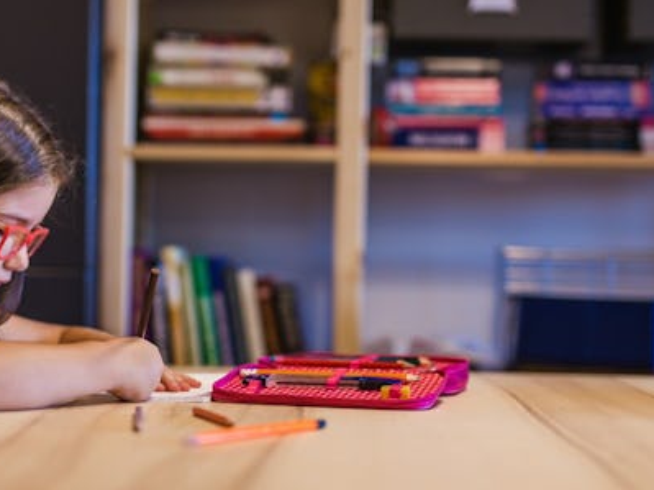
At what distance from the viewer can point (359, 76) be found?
1.99 metres

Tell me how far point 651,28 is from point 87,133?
3.73 feet

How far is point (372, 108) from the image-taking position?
2281 millimetres

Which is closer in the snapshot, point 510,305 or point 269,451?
point 269,451

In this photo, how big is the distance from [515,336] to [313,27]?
2.71 ft

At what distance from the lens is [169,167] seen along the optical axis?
2283 mm

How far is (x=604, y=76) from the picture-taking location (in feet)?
6.91

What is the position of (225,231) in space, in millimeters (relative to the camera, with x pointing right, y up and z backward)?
(-232, 30, -2317)

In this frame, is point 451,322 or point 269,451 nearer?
point 269,451

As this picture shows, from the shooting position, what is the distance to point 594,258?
232 cm

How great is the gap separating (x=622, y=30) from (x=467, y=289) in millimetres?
645

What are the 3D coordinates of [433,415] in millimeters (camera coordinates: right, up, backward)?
(91, -146, -874)

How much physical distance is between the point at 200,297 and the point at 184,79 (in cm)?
44

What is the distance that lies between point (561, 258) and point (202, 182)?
83cm

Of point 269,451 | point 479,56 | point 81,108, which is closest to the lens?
point 269,451

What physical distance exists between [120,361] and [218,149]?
113cm

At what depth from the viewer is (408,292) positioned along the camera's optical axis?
2.34 m

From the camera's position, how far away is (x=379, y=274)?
234 cm

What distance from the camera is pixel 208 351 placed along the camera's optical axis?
202 centimetres

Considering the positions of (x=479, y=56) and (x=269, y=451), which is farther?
(x=479, y=56)

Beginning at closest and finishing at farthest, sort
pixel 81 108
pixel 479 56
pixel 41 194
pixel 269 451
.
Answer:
1. pixel 269 451
2. pixel 41 194
3. pixel 81 108
4. pixel 479 56

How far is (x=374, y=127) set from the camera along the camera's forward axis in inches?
84.9

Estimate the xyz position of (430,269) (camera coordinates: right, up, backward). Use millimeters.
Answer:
(235, -56, -2343)
